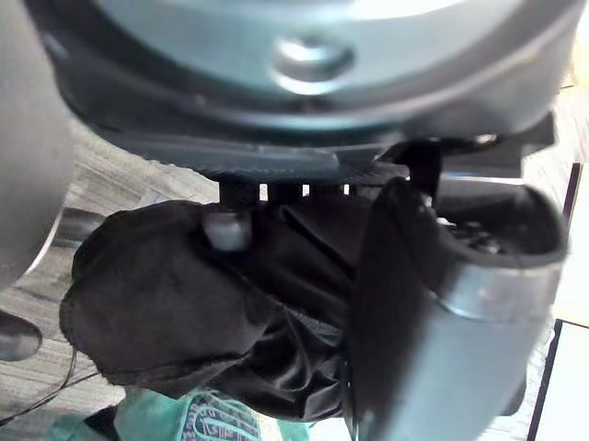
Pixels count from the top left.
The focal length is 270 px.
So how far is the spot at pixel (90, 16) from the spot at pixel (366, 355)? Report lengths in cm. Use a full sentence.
The vector from the spot at pixel (90, 16) to the spot at pixel (366, 355) has a length of 8.2 centimeters.

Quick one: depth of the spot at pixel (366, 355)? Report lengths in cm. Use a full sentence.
The spot at pixel (366, 355) has a depth from the camera of 6.7 centimeters.

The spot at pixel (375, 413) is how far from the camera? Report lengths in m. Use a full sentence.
The estimated depth of the spot at pixel (375, 413) from the camera is 0.063 meters.

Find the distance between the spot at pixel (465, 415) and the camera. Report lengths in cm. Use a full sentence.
The spot at pixel (465, 415) has a depth from the camera of 5.7 centimeters.

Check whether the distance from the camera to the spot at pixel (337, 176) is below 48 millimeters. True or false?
false

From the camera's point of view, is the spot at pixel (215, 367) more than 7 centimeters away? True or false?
true

